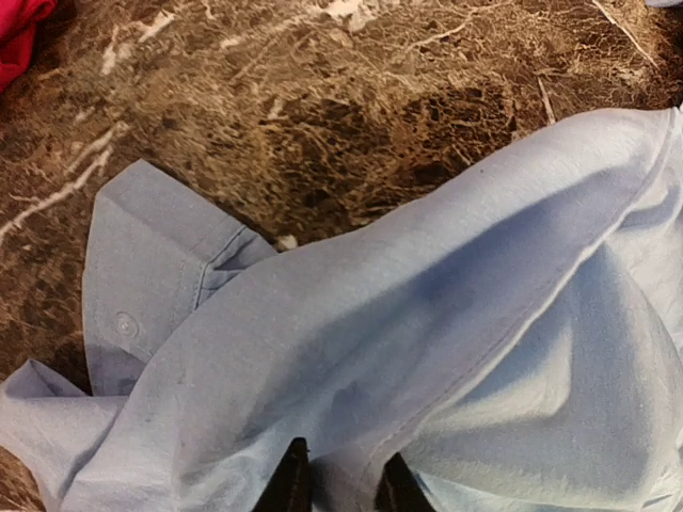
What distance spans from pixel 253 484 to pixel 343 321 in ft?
0.25

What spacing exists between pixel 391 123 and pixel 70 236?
6.04 inches

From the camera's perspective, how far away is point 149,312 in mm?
139

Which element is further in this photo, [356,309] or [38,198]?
[38,198]

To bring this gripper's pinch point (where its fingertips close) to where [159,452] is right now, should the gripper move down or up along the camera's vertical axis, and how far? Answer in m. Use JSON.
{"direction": "down", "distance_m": 0.024}

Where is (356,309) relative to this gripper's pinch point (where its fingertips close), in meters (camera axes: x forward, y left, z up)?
(0.021, -0.005, 0.038)

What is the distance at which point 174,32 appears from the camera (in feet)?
0.45

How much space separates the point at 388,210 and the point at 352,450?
0.311 feet

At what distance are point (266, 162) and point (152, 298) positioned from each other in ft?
0.24

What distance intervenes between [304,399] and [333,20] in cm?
15.3

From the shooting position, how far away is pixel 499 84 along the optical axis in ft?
0.46

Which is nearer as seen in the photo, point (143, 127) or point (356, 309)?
point (356, 309)

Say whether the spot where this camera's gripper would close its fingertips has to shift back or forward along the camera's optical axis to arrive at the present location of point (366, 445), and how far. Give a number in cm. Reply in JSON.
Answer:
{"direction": "back", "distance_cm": 1.9}

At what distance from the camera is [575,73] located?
0.14 m

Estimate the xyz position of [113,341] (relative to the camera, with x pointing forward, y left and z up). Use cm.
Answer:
(14.2, 9.8, -3.8)

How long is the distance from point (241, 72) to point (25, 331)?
0.564 ft

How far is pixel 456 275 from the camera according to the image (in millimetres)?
112

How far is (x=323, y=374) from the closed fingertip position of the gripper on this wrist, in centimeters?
2.8

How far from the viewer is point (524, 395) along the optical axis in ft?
0.41

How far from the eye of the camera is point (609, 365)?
0.13 metres

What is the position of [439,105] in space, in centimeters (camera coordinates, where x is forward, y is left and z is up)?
(14.1, -4.5, 6.4)

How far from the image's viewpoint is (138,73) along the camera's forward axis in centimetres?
13.8

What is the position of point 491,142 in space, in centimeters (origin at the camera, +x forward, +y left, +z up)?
(14.3, -6.9, 5.0)

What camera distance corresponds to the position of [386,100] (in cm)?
14.1
